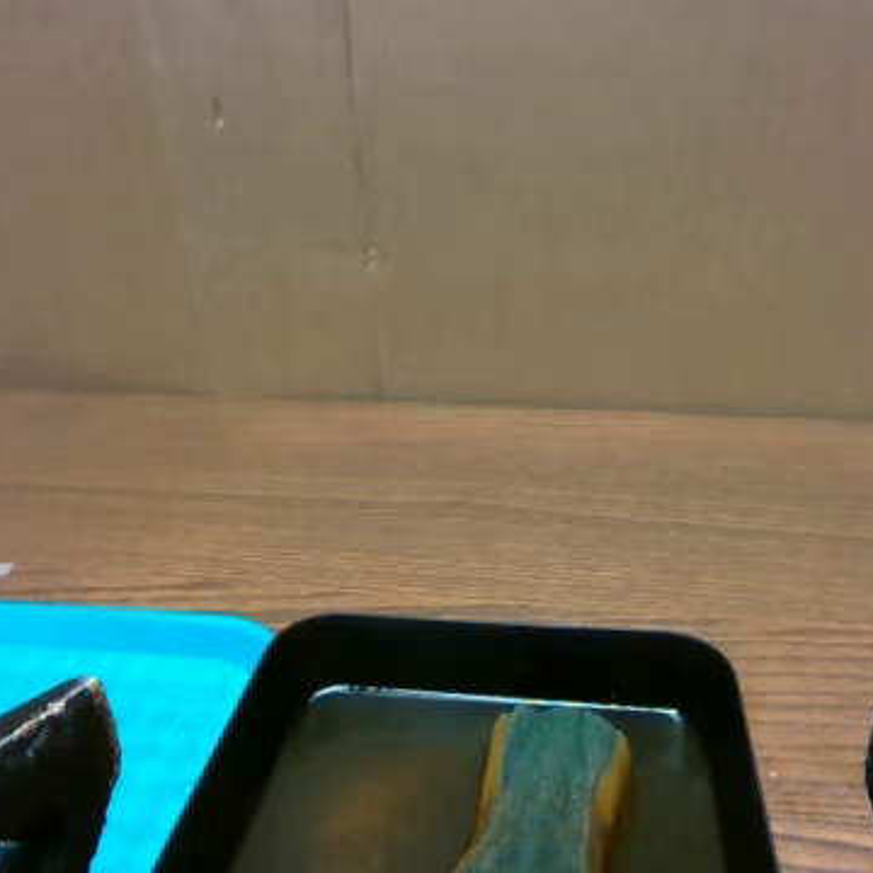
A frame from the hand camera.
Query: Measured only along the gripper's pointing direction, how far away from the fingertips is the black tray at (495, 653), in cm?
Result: around 19.3cm
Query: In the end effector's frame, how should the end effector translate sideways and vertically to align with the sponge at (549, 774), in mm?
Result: right 21mm, down 151mm
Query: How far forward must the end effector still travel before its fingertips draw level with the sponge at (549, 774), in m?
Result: around 0.128m
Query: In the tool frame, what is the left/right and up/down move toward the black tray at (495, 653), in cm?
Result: right 0.2cm, down 15.2cm
